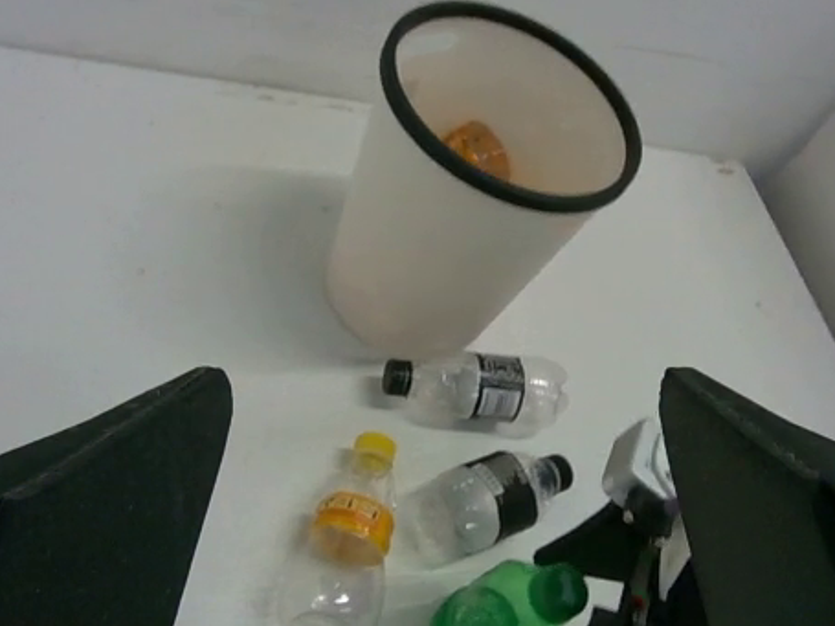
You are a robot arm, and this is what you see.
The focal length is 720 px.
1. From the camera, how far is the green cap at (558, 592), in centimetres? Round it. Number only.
41
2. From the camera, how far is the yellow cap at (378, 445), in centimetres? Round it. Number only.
54
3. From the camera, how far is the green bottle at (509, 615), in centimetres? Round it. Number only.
44
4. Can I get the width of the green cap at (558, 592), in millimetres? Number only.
33
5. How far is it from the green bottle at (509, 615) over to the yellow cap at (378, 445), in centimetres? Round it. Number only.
16
